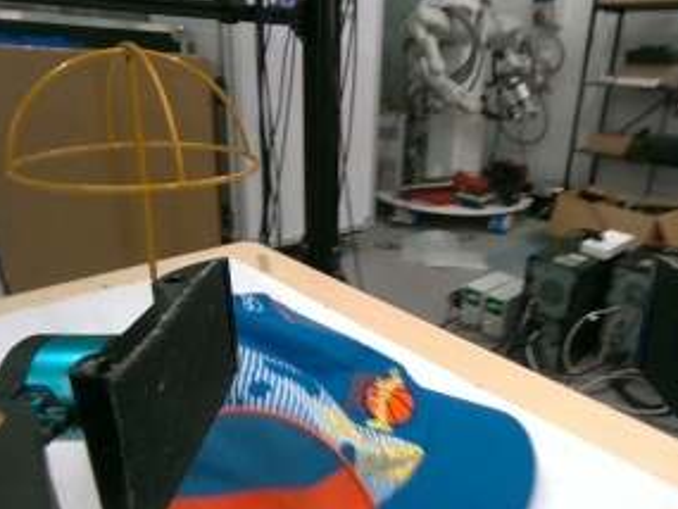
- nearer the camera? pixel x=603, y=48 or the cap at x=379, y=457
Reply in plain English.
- Measured from the camera, the closer of pixel x=603, y=48 and the cap at x=379, y=457 is the cap at x=379, y=457.
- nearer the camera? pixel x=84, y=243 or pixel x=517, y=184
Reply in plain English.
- Measured from the camera, the closer of pixel x=84, y=243 and pixel x=517, y=184 is pixel x=84, y=243.
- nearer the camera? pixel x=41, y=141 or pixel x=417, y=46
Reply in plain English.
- Measured from the camera, the closer of pixel x=41, y=141 and pixel x=417, y=46 is pixel x=41, y=141.
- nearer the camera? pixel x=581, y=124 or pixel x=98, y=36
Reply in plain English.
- Measured from the camera, the closer of pixel x=581, y=124 and pixel x=98, y=36 is pixel x=98, y=36.
